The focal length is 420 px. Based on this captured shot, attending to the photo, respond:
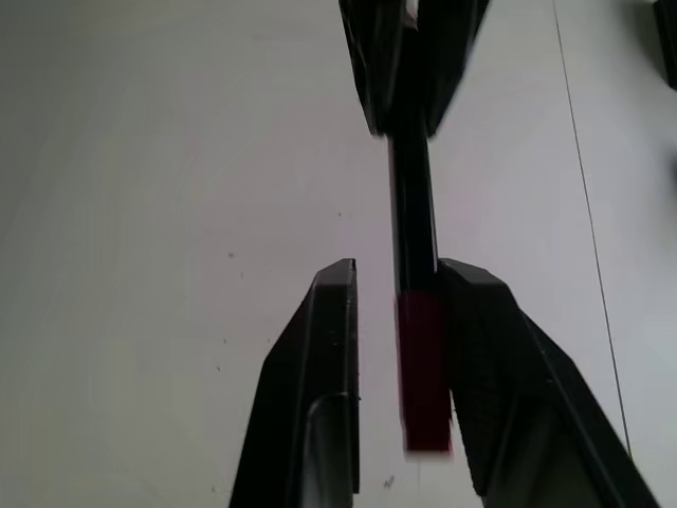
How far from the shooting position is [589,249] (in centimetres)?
28.9

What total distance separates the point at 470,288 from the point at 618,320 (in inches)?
10.30

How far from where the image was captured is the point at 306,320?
7.1 cm

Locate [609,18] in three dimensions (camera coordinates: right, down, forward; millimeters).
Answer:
(277, -235, 413)

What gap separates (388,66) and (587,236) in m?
0.263

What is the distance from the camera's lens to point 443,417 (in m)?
0.081

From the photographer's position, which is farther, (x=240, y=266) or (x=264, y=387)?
(x=240, y=266)

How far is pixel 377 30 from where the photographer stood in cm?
8.8

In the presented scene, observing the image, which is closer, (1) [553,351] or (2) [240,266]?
(1) [553,351]

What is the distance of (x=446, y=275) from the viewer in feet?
0.283

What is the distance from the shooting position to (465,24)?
0.276ft

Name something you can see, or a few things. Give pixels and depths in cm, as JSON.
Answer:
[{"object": "red cap", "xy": [423, 370], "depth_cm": 8.4}]

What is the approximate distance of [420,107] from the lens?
0.323 ft

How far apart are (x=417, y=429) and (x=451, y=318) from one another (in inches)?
0.91

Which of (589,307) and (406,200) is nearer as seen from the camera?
(406,200)

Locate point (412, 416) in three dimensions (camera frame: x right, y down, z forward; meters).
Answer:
(0.016, 0.033, 0.083)

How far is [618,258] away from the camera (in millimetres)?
297

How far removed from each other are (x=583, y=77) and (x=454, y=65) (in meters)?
0.352
